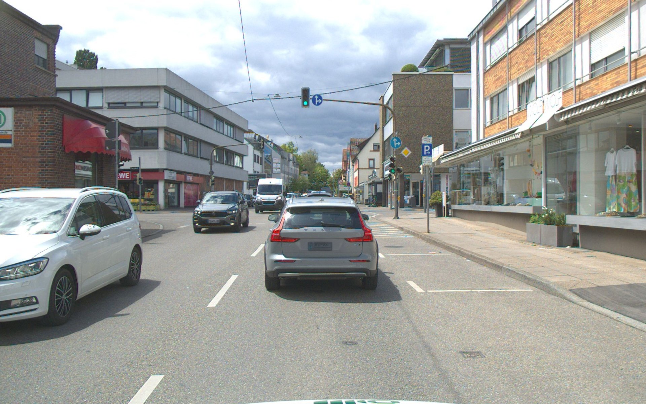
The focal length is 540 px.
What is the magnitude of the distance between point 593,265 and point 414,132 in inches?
1421

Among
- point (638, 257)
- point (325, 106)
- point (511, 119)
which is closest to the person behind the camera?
point (638, 257)

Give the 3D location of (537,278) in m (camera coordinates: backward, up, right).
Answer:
(-9.31, -1.31, 3.58)

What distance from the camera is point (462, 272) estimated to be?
35.6 feet

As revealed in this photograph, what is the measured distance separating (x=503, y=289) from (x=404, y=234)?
36.0 ft

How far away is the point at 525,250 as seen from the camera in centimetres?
1303

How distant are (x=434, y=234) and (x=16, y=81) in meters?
21.3

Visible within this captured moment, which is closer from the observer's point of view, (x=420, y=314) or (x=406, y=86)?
(x=420, y=314)

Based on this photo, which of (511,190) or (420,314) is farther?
(511,190)

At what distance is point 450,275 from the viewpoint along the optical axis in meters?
10.4

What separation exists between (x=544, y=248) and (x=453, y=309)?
6694 millimetres

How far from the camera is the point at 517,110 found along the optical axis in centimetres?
2445

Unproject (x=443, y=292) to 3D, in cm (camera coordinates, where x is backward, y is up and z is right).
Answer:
(-866, -143, 184)

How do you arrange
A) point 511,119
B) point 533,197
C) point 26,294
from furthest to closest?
point 511,119, point 533,197, point 26,294

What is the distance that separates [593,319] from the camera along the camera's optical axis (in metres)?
6.84

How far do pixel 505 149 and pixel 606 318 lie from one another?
42.1 ft

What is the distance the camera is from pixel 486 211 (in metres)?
21.6

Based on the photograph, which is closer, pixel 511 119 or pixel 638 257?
pixel 638 257

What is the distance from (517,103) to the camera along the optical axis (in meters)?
24.3

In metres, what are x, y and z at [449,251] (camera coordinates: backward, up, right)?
(-14.61, -1.35, 3.25)

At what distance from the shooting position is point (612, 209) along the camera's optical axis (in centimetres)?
1272

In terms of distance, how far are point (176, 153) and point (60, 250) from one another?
48.2 meters

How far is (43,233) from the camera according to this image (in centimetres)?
699
